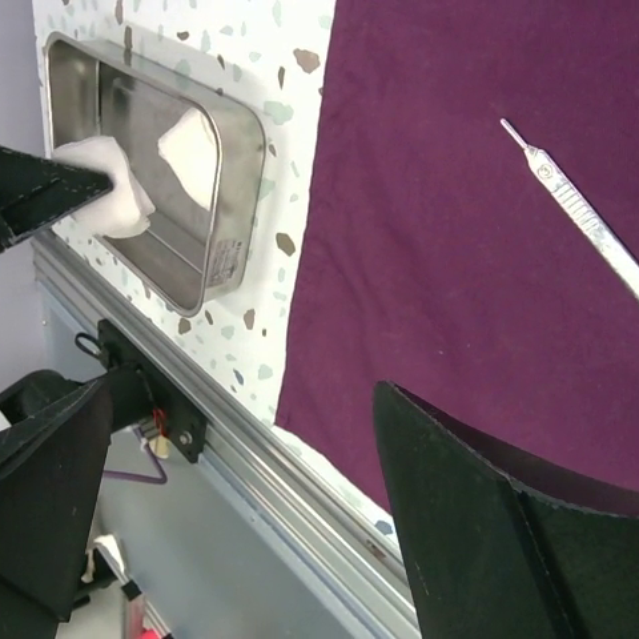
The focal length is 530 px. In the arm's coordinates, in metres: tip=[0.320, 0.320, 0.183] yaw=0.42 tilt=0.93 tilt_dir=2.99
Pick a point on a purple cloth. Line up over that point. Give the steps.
Purple cloth: pixel (450, 285)
Spot straight below the gripper: (504, 269)
Offset right in the picture ≈ -0.025 m
Offset up in the picture ≈ -0.014 m
Picture right, in the arm's axes = (cos(yaw), sin(yaw)) = (cos(0.42), sin(0.42)) = (0.913, 0.408)
Picture up, in the arm's axes = (-sin(yaw), cos(yaw)) = (-0.408, 0.913)
Move = offset right × picture right + offset up × picture up = -0.025 × (0.913, 0.408) + (-0.014) × (-0.408, 0.913) = (-0.017, -0.023) m
Goal = tip + move = (0.320, 0.320) + (-0.017, -0.023) = (0.303, 0.297) m
Distance to move = √((-0.017)² + (-0.023)²) = 0.029 m
Lined up before the move (within 0.02 m)? 0.029 ≥ 0.02, so no
